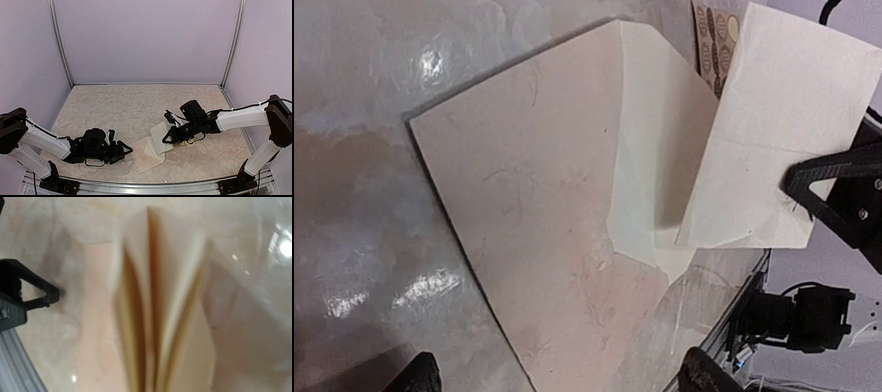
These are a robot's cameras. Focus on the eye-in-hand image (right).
**State the lateral offset of the envelope near (531,240) with respect to the gripper tips. Roughly is fine.**
left 9 mm

**How far does the arm still need to advance before the fingertips are even with the envelope near (531,240)? Roughly is fine.**
50 mm

**In the wrist-mounted camera's picture, how far above or below the tool's aim does the envelope near (531,240) appear? Roughly is fine.**
up 6 mm

